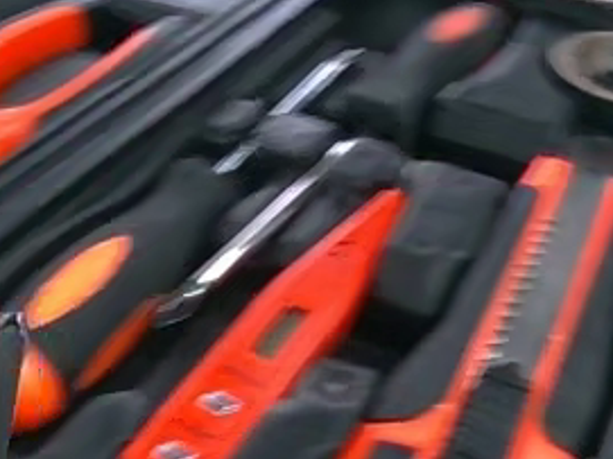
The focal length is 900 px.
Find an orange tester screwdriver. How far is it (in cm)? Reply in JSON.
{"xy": [464, 455], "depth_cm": 15.7}
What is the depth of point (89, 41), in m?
0.274
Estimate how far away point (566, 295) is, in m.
0.191
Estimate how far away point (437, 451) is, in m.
0.160
